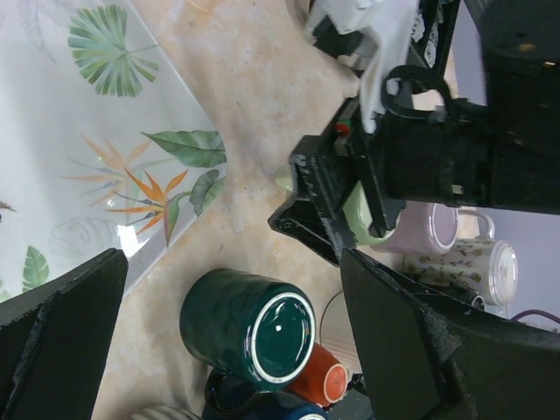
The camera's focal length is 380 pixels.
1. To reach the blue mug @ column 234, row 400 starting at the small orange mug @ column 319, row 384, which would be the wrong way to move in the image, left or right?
right
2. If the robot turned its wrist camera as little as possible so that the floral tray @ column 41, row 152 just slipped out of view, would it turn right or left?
right
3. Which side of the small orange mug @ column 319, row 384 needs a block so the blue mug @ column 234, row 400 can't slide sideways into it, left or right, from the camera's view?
left
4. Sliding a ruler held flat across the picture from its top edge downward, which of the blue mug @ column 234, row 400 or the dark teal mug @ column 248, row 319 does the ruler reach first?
the dark teal mug
